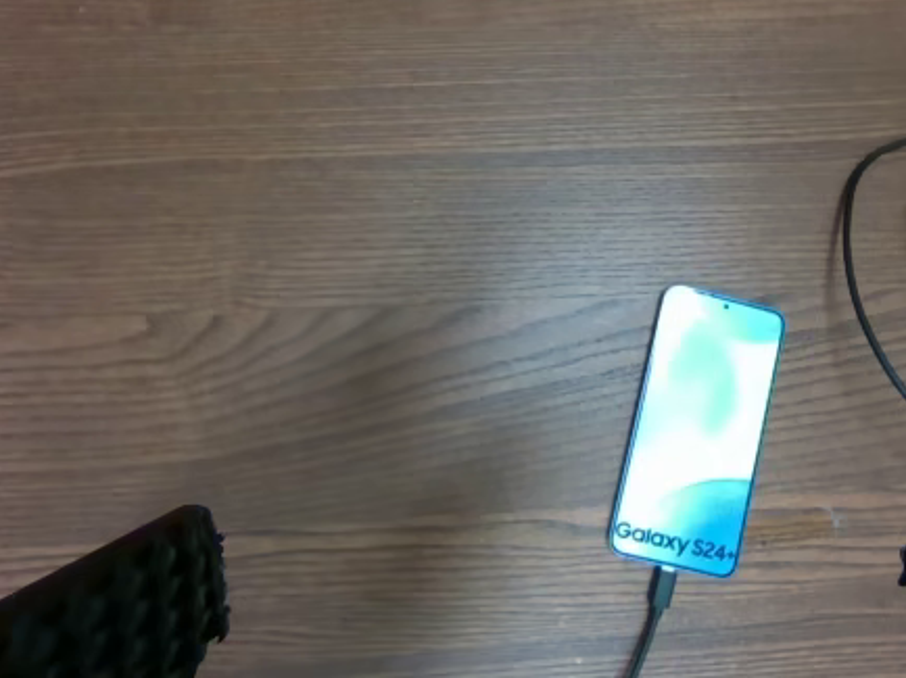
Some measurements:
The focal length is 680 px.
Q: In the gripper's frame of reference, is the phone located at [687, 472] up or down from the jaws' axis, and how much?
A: down: 18.6 centimeters
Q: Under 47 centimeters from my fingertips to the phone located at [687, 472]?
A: yes
